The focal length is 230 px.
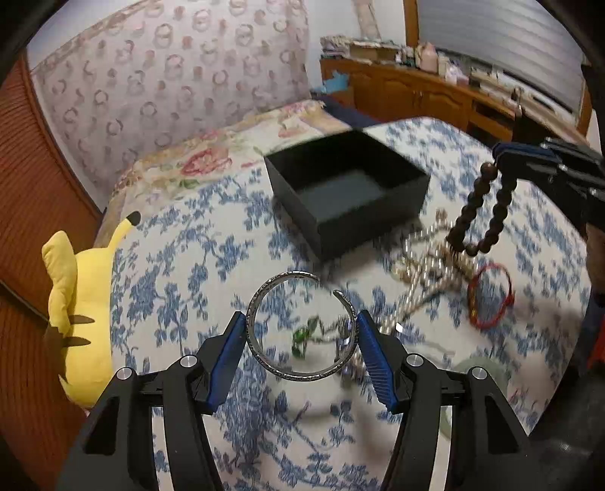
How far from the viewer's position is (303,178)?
0.904ft

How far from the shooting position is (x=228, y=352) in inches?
3.28

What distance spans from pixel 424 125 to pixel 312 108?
40.17 inches

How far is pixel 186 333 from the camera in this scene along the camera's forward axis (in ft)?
0.624

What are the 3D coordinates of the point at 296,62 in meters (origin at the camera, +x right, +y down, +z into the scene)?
(-0.052, -1.756, 1.556)

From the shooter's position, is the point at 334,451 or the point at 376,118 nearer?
the point at 334,451

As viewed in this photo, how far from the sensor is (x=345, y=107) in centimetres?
113.8

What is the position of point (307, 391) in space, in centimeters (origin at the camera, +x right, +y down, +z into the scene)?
(0.4, 10.0, 15.2)

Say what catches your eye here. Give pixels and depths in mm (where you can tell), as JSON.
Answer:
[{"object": "red cord bracelet", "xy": [489, 295]}, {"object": "yellow plush toy", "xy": [83, 302]}, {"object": "pale green bangle", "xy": [497, 372]}, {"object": "pearl necklace", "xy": [423, 275]}, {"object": "patterned headboard", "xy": [170, 87], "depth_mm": 1257}, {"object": "silver open bangle", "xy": [280, 371]}]

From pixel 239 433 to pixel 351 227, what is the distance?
7.50 inches

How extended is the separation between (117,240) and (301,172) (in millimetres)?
532

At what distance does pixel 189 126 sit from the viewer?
159.5 cm

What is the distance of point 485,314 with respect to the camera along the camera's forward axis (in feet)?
0.529

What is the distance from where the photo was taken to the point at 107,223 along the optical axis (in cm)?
74.4

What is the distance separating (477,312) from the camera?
164mm

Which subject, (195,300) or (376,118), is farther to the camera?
(376,118)

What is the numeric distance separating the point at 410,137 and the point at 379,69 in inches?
58.44

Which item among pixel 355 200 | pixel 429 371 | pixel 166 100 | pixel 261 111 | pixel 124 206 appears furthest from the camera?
pixel 261 111
